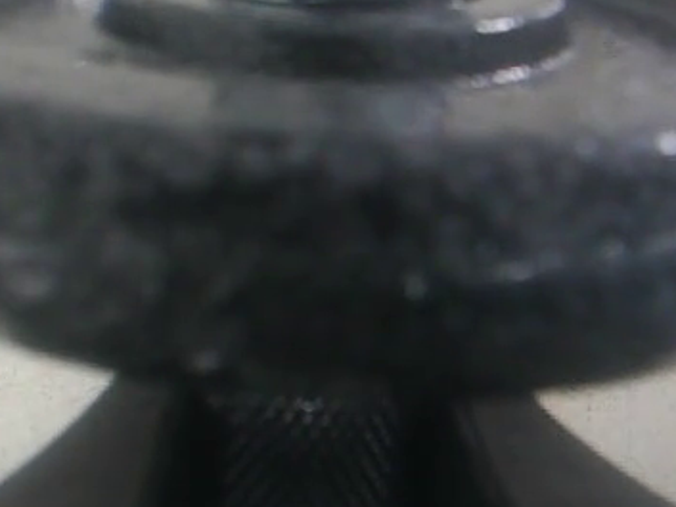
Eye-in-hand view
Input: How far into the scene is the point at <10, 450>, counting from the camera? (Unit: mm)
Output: 226 mm
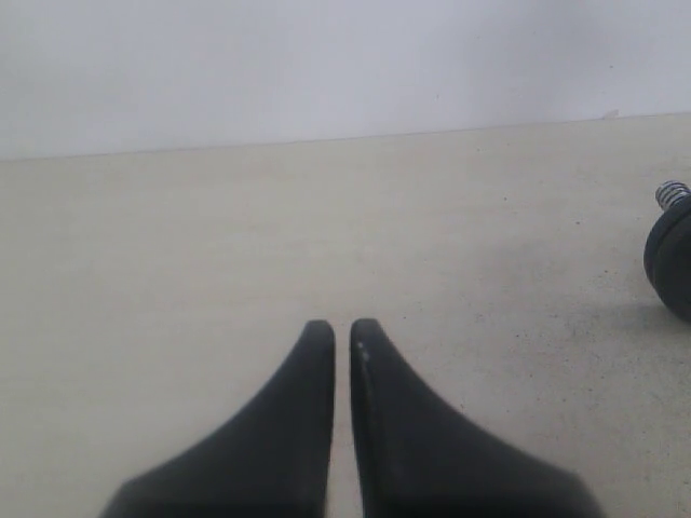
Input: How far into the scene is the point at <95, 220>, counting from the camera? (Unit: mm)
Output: 508 mm
